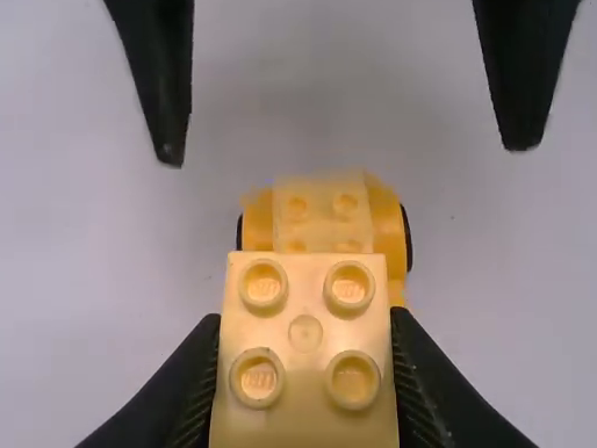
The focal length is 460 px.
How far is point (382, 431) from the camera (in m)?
0.074
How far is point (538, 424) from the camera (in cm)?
14.5
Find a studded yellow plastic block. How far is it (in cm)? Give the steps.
Location: (304, 352)
Edges: (220, 349), (390, 349)
Size in the image = 390 − 220 = 170 px
Actual size ≈ 3.1 cm
Depth = focal length × actual size / size in the image = 460 × 3.1 / 170 = 8.4 cm
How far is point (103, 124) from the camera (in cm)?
22.9
